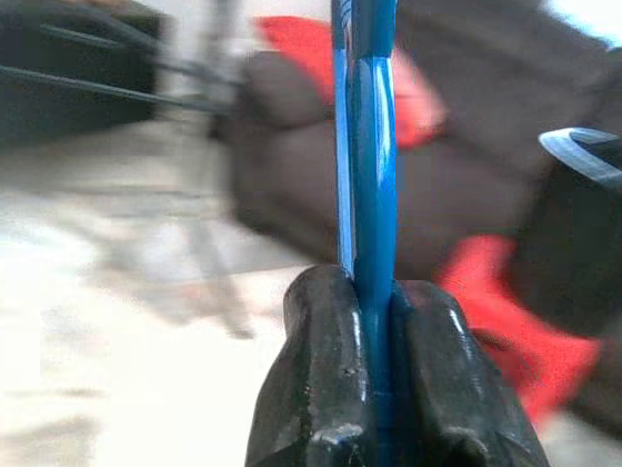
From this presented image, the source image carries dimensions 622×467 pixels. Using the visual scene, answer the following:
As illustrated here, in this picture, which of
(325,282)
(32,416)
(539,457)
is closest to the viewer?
(539,457)

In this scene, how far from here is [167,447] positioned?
90.3 centimetres

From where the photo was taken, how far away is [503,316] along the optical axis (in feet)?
2.805

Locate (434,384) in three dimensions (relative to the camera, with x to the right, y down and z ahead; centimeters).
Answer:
(1.7, 2.1, 6.1)

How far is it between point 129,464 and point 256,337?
0.426 m

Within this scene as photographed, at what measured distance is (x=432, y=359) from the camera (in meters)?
0.064

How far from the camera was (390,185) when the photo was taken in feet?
0.259

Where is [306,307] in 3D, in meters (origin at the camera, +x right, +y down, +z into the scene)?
(-0.001, 0.013, 0.077)

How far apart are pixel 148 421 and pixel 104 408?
0.305 ft

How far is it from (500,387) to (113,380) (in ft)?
3.518

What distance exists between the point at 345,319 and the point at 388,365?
0.014 metres

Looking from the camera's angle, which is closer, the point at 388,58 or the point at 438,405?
the point at 438,405

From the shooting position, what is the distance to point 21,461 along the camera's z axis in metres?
0.831

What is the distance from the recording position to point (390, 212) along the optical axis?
0.260ft

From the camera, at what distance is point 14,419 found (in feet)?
2.886

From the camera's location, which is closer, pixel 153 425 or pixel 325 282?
pixel 325 282

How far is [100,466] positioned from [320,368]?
0.982 m

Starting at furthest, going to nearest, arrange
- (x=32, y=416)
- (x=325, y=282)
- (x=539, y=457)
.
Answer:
(x=32, y=416) → (x=325, y=282) → (x=539, y=457)

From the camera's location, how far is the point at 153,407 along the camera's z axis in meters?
0.961

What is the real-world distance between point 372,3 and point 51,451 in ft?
3.371

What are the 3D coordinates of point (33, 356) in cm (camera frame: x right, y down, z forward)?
(-59.9, 26.6, 98.1)

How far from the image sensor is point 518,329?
85.2cm

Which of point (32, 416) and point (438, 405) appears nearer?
point (438, 405)
